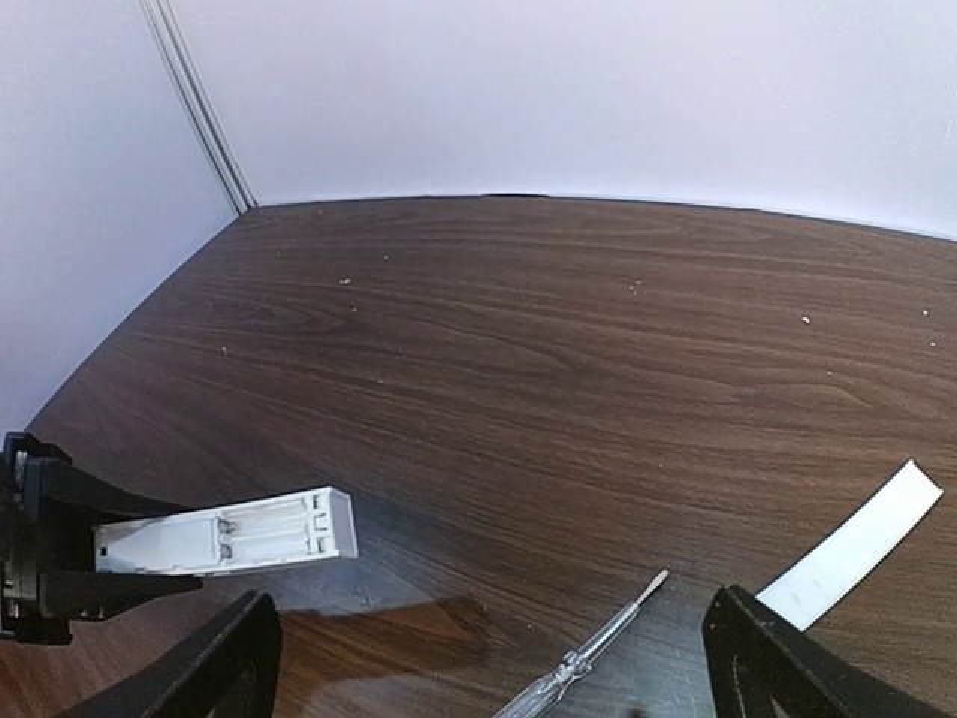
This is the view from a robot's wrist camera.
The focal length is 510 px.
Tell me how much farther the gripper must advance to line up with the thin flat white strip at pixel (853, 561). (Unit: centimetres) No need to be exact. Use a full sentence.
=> In the pointing direction, the distance still to close between the jaws and the thin flat white strip at pixel (853, 561) is 8 cm.
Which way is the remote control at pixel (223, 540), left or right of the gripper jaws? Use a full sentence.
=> Aligning the TCP with the remote control at pixel (223, 540) requires a shift to the left.
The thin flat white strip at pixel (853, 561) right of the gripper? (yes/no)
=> Yes
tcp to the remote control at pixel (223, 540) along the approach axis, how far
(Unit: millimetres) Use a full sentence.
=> The approach-axis offset between the TCP and the remote control at pixel (223, 540) is 81 mm.
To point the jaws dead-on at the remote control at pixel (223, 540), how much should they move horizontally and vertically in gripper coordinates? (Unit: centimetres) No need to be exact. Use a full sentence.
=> To line the gripper up with the remote control at pixel (223, 540) in its own frame, it should move 12 cm to the left and 6 cm down.
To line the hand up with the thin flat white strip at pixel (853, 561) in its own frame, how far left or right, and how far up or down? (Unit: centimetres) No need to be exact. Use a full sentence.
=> The alignment correction needed for the thin flat white strip at pixel (853, 561) in the tool frame is 18 cm to the right and 9 cm down.
